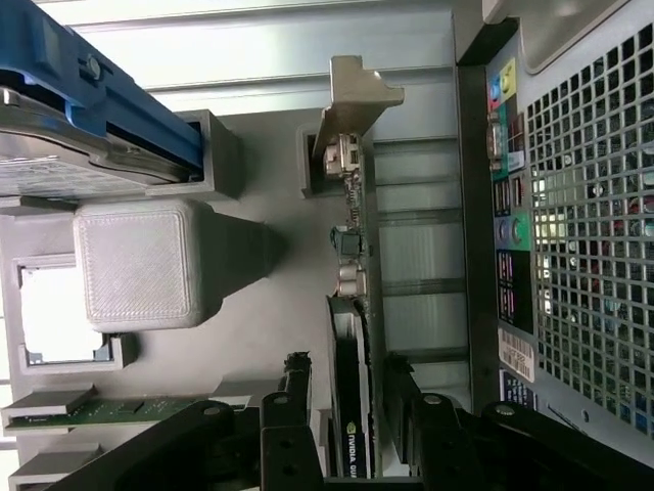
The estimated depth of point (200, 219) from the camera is 9.2cm.
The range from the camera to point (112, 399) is 22.7cm.
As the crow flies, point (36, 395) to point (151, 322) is 19.5cm.
